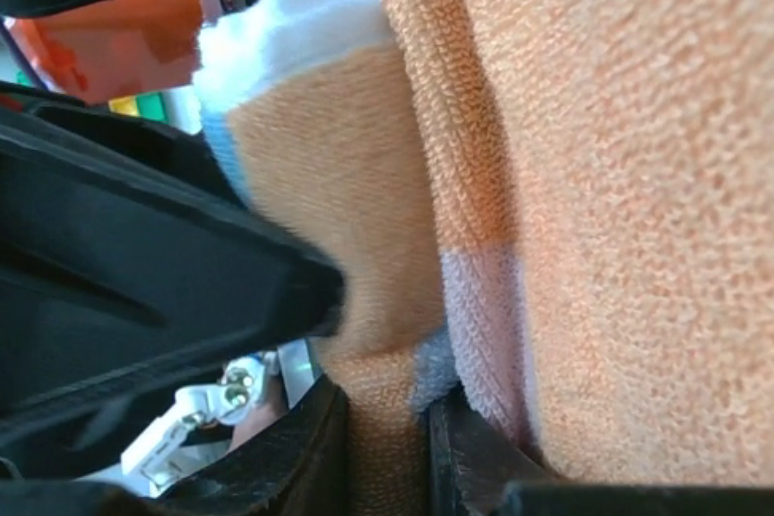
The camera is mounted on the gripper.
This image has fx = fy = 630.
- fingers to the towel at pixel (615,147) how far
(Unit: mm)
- Around 86 millimetres, I'd say.
